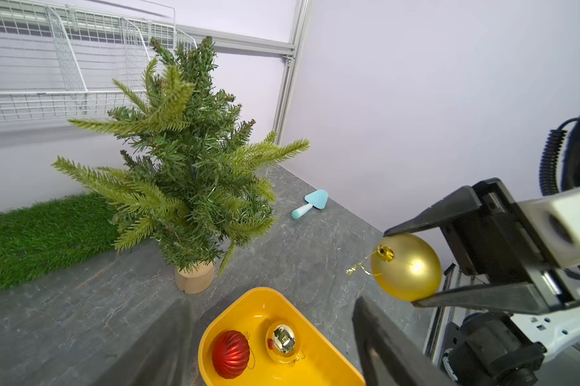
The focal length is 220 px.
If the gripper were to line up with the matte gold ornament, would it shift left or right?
Right

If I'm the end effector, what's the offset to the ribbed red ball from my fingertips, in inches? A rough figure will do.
Left 2 inches / down 10 inches / forward 5 inches

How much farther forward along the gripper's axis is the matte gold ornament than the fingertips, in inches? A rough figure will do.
3 inches

